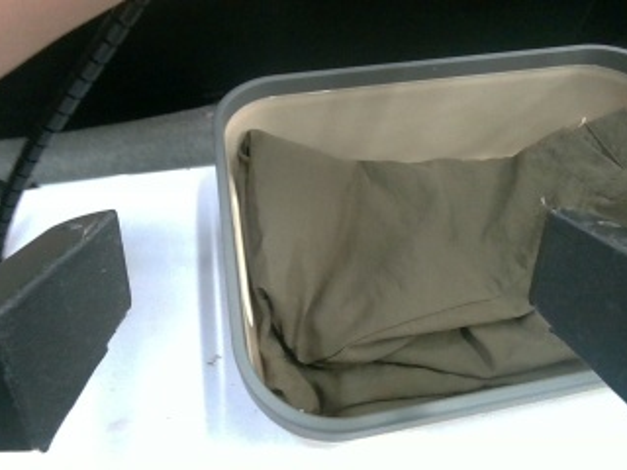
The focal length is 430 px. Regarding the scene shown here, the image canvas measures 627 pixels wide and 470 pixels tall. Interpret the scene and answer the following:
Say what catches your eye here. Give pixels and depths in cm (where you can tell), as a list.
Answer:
- bin wall [222,147]: 21.8 cm
- garment [394,243]: 25.6 cm
- black cable [71,89]

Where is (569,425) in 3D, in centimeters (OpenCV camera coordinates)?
(13.2, 9.9, 22.3)

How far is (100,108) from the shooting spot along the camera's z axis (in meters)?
1.136

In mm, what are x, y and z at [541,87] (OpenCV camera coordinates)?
(148, -96, 280)

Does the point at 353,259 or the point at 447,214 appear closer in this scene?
the point at 353,259

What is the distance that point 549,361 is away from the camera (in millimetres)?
223

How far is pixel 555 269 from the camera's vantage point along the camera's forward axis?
0.092 metres

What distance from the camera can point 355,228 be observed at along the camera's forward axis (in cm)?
26.0

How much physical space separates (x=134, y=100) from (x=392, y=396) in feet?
3.664

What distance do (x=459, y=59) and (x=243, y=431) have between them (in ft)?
0.811

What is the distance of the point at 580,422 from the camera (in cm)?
22.5

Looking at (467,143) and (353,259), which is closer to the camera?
(353,259)

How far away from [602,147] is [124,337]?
29.7 centimetres

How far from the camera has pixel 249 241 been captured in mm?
221

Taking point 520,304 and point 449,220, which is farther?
point 449,220

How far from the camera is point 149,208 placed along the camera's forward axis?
301 millimetres

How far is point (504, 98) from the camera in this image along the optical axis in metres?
0.281

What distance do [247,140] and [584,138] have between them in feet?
0.660
